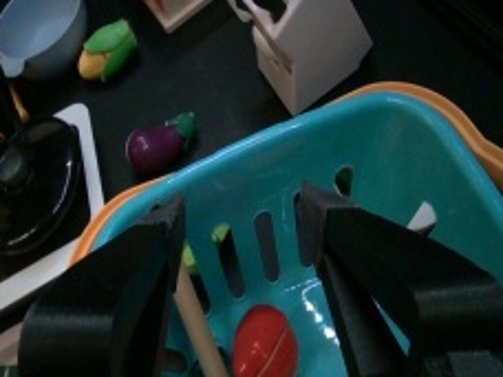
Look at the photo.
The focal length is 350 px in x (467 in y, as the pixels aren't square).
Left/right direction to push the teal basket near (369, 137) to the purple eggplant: left.
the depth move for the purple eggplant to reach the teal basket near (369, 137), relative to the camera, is closer
